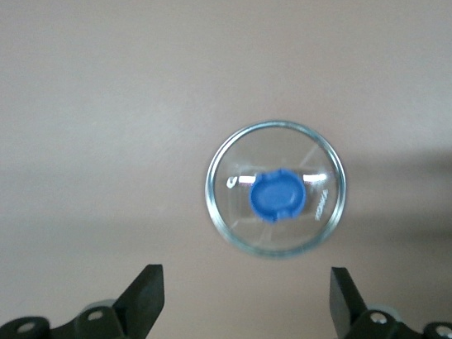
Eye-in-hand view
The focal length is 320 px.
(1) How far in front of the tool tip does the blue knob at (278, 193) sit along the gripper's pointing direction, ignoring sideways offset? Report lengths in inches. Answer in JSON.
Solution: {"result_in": 6.7}
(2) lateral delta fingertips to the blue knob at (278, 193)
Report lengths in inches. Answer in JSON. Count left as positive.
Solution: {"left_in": -0.8}
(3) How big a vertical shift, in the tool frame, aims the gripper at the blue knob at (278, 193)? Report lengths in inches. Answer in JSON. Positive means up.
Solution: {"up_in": 0.8}
